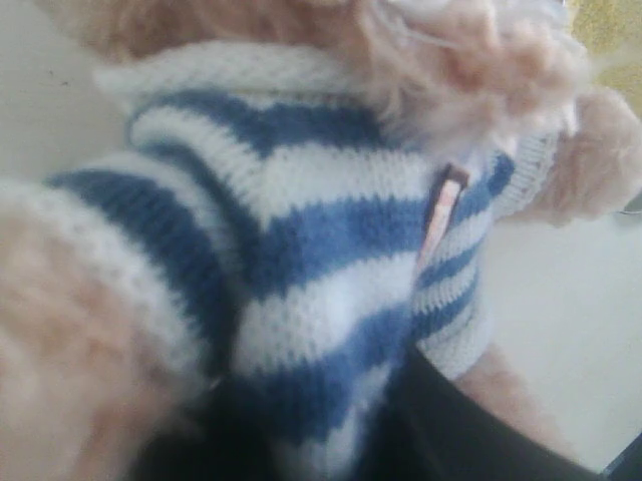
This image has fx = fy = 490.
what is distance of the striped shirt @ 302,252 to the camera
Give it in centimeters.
The camera is 7.4 cm from the striped shirt @ 302,252.
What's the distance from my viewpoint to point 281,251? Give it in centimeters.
Looks like 7.4 cm.
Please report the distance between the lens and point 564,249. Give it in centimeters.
Approximately 34.7 cm.
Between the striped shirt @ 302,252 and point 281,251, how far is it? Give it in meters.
Somewhere around 0.003 m.
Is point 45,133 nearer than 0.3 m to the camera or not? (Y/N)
Y
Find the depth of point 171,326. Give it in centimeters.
Looks like 7.2 cm.
